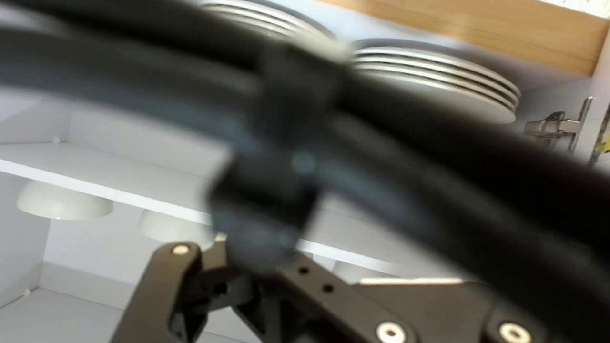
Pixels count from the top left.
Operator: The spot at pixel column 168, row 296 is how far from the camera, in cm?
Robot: The depth is 9.1 centimetres.
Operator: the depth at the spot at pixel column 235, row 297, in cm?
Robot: It's about 11.8 centimetres away.
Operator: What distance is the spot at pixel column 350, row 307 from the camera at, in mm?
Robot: Maybe 79 millimetres.
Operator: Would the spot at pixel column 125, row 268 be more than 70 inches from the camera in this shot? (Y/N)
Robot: N
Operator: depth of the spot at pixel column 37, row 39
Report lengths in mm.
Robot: Around 67 millimetres.
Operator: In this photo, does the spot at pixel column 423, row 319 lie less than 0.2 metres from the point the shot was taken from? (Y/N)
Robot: Y
